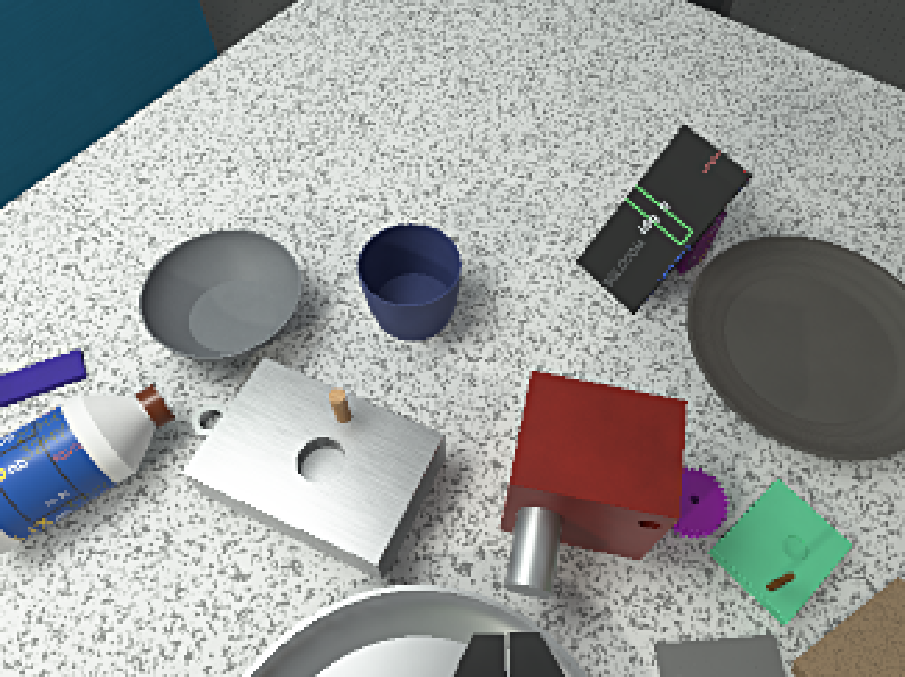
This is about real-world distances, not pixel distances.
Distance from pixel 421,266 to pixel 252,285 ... 145 mm
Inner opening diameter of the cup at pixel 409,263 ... 79 mm
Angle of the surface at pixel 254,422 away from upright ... 90°
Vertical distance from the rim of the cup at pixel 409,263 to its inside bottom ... 58 mm
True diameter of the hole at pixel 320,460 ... 33 mm
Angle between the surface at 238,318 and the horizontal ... 0°
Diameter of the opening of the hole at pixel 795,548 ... 18 mm
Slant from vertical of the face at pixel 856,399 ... 90°
